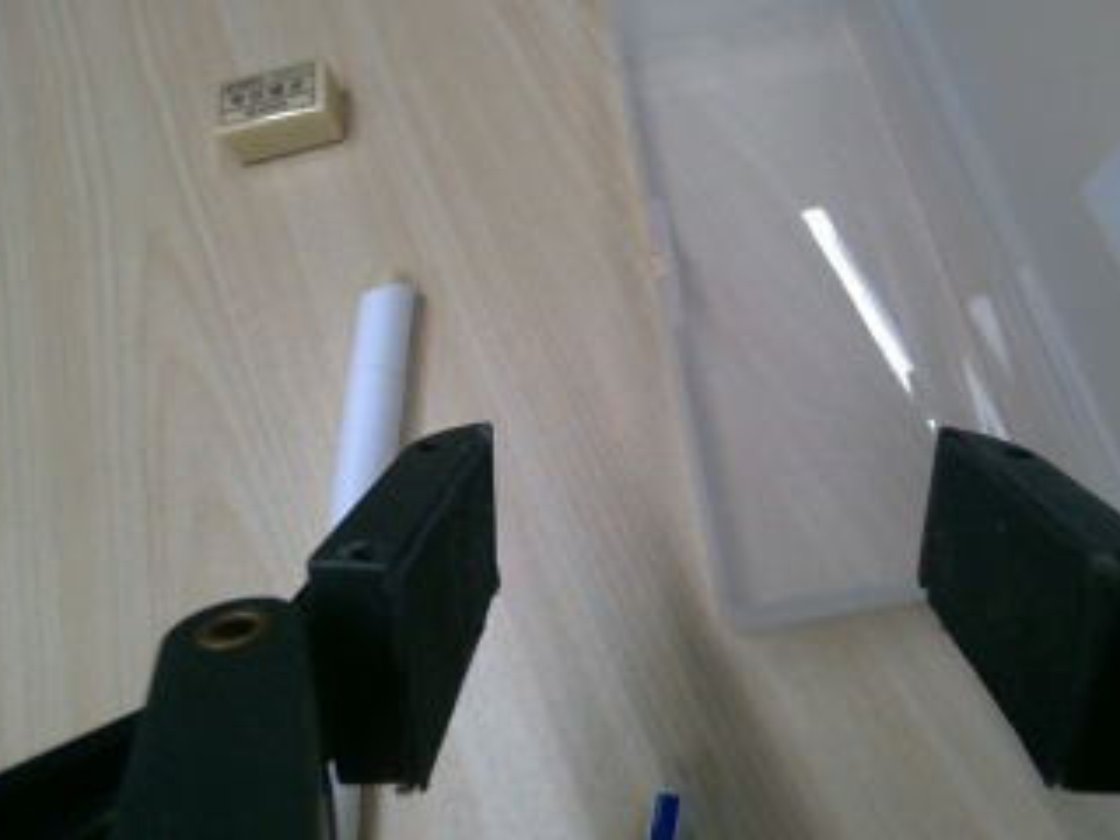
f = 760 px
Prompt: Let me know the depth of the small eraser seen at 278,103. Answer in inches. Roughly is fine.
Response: 8 inches

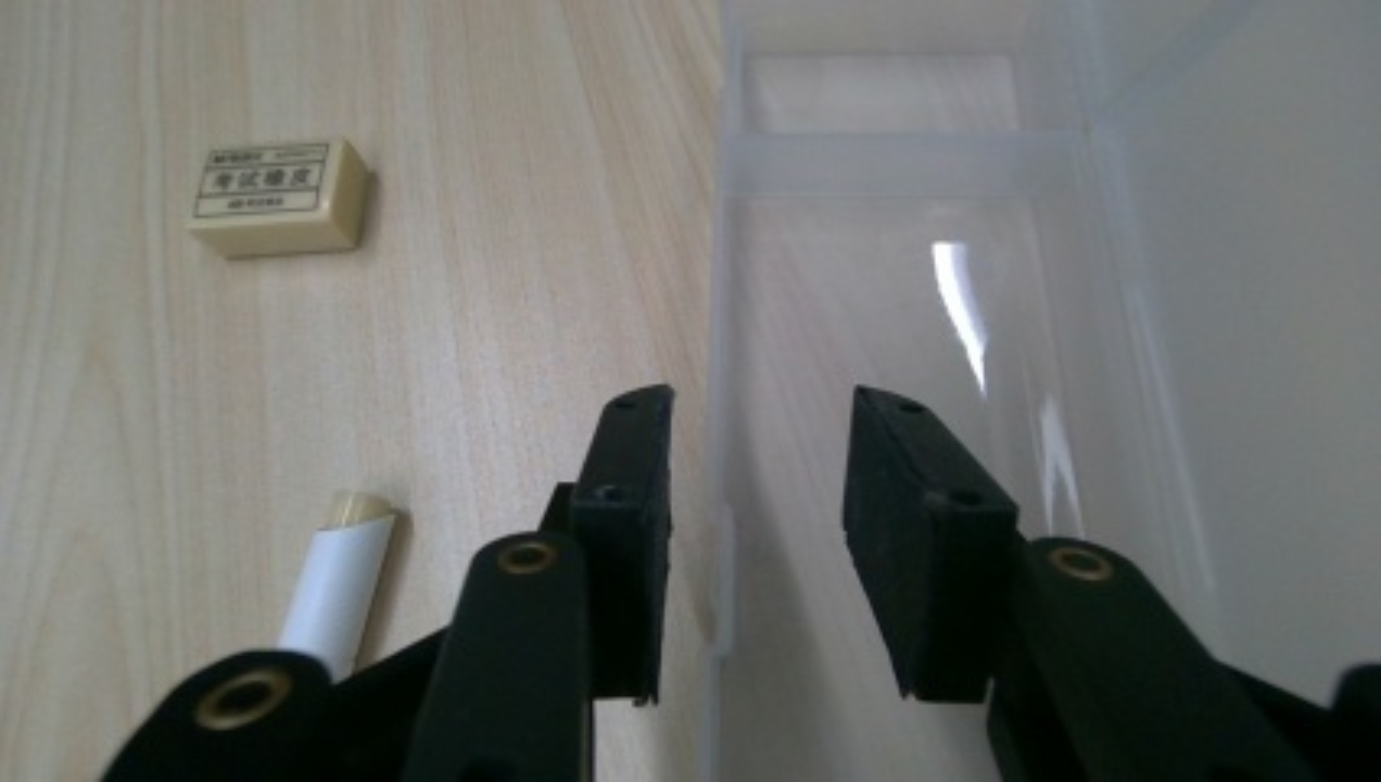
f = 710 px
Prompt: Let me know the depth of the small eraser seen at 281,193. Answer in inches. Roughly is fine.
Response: 6 inches

